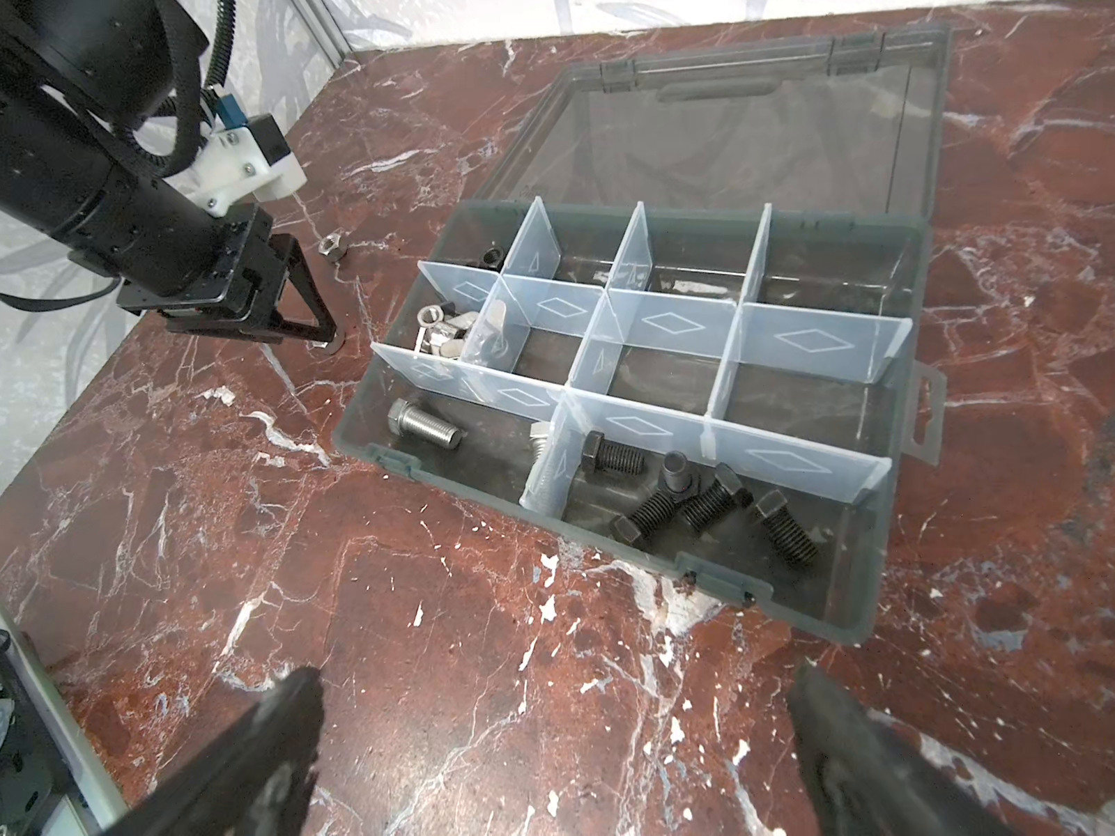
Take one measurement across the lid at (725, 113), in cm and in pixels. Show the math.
Physical span ≈ 31.6 cm
Edge pixels: (538, 107), (940, 121)
Span in the image = √((940 - 538)² + (121 - 107)²) = 402 px
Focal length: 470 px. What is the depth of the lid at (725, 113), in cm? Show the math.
Depth = focal length · physical span / span in the image = 470 · 31.6 / 402 = 36.9 cm
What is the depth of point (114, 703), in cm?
33.3
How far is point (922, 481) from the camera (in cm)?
23.0
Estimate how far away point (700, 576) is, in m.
0.203
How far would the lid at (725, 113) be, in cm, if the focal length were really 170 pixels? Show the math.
Depth = focal length · physical span / span in the image = 170 · 31.6 / 402 = 13.4 cm
